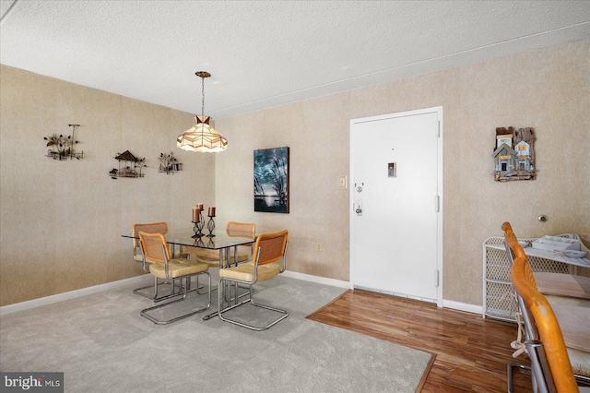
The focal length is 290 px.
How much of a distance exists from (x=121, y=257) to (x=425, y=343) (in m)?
4.00

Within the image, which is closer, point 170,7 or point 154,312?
point 170,7

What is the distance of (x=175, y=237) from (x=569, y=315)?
3344 millimetres

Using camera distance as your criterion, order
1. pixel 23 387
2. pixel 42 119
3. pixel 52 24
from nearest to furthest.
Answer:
pixel 23 387 < pixel 52 24 < pixel 42 119

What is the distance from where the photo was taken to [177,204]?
4934 millimetres

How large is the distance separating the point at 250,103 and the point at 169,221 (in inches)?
92.2

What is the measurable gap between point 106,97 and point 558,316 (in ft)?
16.8

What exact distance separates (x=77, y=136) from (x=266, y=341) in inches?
139

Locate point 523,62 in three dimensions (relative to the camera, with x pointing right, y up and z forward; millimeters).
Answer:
(2279, 1340, 2900)

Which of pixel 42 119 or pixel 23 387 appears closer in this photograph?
pixel 23 387

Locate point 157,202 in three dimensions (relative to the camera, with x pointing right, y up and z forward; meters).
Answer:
(-2.20, -0.10, 4.64)

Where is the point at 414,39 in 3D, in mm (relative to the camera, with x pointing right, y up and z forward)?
(1099, 1446, 2672)

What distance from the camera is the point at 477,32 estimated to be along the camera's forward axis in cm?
256

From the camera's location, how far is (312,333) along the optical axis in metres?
2.68

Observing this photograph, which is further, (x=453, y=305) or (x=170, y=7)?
(x=453, y=305)

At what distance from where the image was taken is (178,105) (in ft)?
15.5

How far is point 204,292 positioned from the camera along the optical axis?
3.83m

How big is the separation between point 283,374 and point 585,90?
3570 millimetres

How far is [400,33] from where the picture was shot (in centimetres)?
258

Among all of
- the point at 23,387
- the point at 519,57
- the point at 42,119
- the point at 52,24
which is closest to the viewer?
the point at 23,387

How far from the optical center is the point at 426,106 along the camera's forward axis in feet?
11.2

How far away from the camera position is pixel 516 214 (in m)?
2.93

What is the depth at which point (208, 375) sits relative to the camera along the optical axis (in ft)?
6.73
